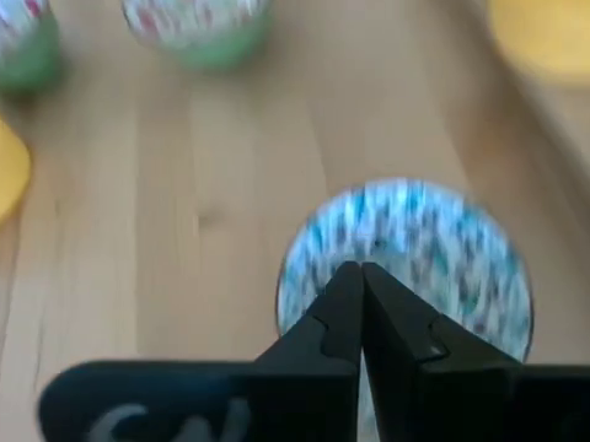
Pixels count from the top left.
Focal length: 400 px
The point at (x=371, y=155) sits 303 millimeters from the camera.
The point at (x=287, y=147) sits 324 millimeters from the camera.
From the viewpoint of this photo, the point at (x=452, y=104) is 303 millimeters away.
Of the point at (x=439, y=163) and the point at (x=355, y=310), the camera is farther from the point at (x=439, y=163).
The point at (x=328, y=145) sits 315 millimeters from the camera.
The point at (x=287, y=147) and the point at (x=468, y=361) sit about 279 millimeters from each other.
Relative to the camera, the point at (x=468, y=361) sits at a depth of 58 millimeters.
